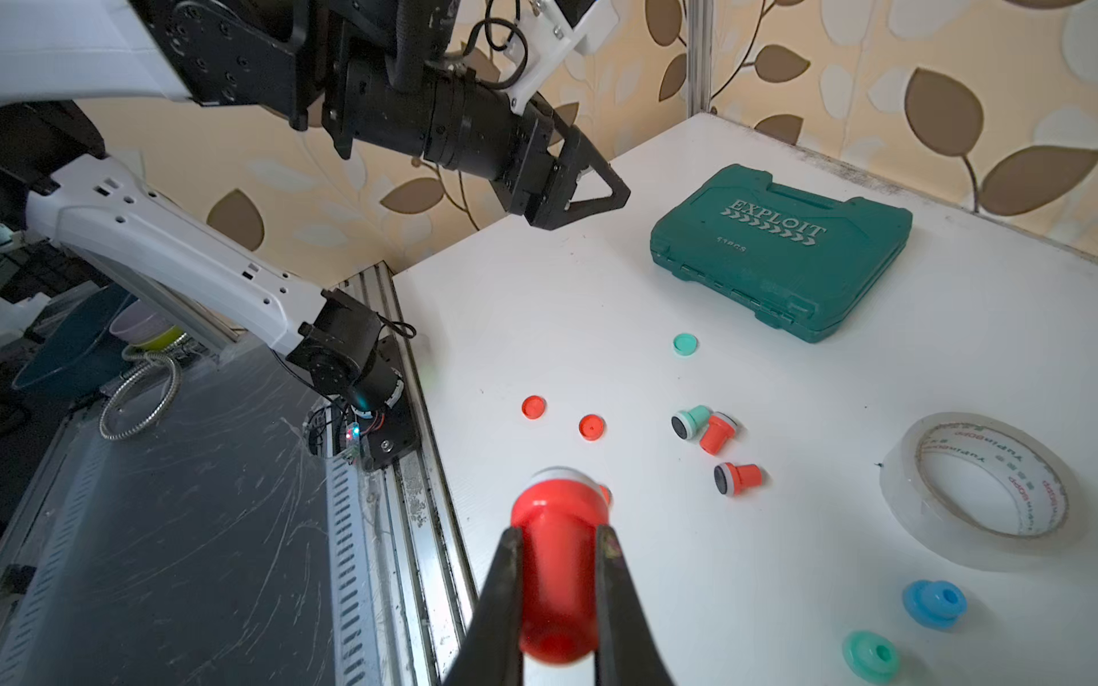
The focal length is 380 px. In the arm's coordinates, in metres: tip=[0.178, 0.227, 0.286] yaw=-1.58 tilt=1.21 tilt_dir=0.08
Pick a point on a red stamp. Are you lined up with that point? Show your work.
Red stamp: pixel (559, 505)
Spot straight below the gripper: (644, 659)
Gap right in the image ≈ 0.001 m
Gap up in the image ≈ 0.010 m
Image right, in the arm's axes = (cos(yaw), sin(yaw)) = (cos(-1.58), sin(-1.58)) = (-0.009, -1.000)
Image up, in the arm's axes = (-sin(yaw), cos(yaw)) = (1.000, -0.009)
Move = gap right × image right + gap up × image up = 0.001 × (-0.009, -1.000) + 0.010 × (1.000, -0.009) = (0.010, -0.001) m
Goal = tip + move = (0.178, 0.227) + (0.010, -0.001) = (0.188, 0.226) m
Distance to move = √(0.010² + (-0.001)²) = 0.010 m
Lined up (within 0.02 m)? 0.010 < 0.02, so yes
